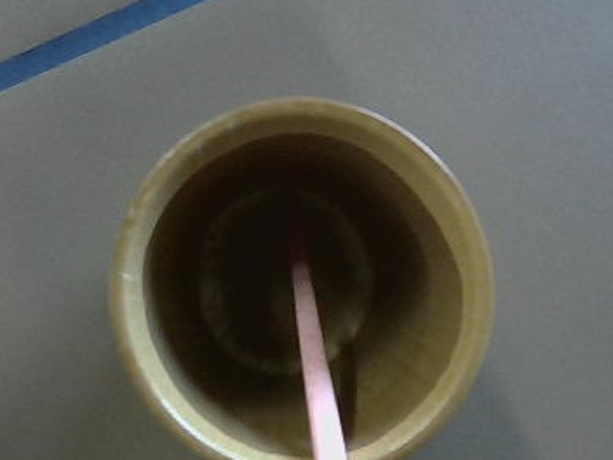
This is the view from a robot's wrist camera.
**Question:** Give the depth of the surface at x=336, y=194 relative to the camera. (in mm)
**Answer:** 273 millimetres

**Question:** Compute the depth of the surface at x=537, y=333 in camera coordinates. (in mm)
**Answer:** 303 millimetres

**Question:** Depth reading at the surface at x=323, y=307 (mm)?
**Answer:** 290 millimetres

**Question:** How far back from the lens is the surface at x=112, y=68 (mm)?
**Answer:** 300 millimetres

**Question:** Compute the norm of the vector from the surface at x=136, y=98 to the surface at x=537, y=333. (in mm)
**Answer:** 174 millimetres

**Question:** From the viewpoint of this shot, is the surface at x=70, y=270 under 600 millimetres away?
**Answer:** yes

**Question:** Say whether the surface at x=115, y=161 is located less than 380 millimetres from the camera that shot this.
**Answer:** yes

